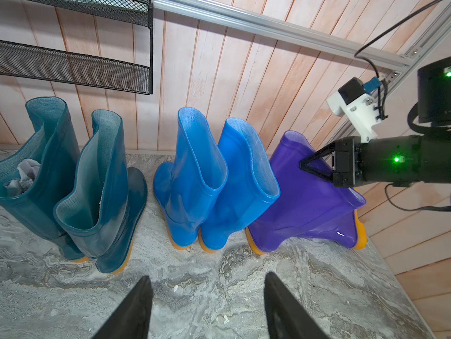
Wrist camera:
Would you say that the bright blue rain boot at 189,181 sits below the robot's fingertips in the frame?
no
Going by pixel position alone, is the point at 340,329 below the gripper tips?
yes
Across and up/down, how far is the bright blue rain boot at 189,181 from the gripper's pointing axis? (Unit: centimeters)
left by 2.9 centimeters and down by 5.4 centimeters
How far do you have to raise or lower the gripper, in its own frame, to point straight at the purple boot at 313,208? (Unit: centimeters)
down by 11.3 centimeters
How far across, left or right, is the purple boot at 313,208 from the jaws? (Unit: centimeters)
right by 18.4 centimeters
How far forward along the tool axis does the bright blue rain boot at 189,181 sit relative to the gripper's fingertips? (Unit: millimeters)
192 millimeters
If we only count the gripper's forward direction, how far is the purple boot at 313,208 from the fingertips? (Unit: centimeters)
20.7 centimeters
